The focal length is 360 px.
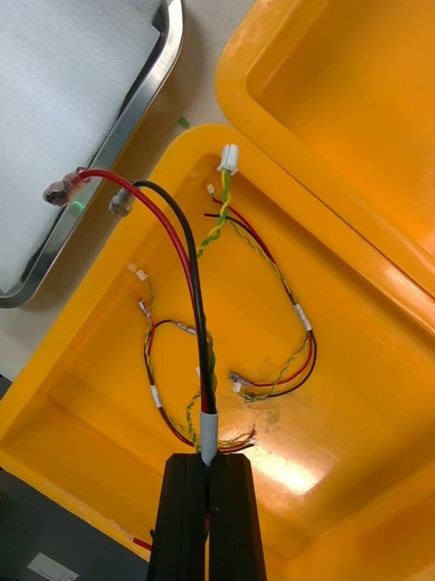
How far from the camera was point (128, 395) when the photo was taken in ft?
1.053

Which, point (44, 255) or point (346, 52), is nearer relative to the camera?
point (346, 52)

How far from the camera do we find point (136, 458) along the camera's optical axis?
13.55 inches

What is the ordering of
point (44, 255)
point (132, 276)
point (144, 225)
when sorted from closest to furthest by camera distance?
point (144, 225)
point (44, 255)
point (132, 276)

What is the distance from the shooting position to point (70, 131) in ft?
0.805

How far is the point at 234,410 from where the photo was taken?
0.312m

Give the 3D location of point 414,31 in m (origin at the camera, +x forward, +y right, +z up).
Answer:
(0.206, 0.119, 0.150)

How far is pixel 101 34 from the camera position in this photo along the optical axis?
0.223m

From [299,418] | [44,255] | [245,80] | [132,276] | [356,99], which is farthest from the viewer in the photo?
[299,418]

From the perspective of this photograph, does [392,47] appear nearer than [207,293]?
Yes

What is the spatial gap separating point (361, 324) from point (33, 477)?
0.284 meters

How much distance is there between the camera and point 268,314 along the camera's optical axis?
0.277 m

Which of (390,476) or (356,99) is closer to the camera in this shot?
(356,99)

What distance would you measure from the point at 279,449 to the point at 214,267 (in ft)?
0.588

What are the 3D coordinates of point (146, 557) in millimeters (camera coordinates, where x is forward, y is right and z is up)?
(297, -53, -225)

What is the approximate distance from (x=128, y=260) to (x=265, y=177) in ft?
0.299

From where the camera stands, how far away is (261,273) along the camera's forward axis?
26.7 cm

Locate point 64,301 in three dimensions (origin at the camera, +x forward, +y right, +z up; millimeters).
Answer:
(300, -122, -10)

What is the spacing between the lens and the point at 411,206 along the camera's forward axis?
23.8 centimetres

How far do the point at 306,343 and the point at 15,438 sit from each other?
0.247 m

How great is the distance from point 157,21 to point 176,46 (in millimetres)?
37

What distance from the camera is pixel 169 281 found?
0.278 meters

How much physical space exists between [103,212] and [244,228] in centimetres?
10.6
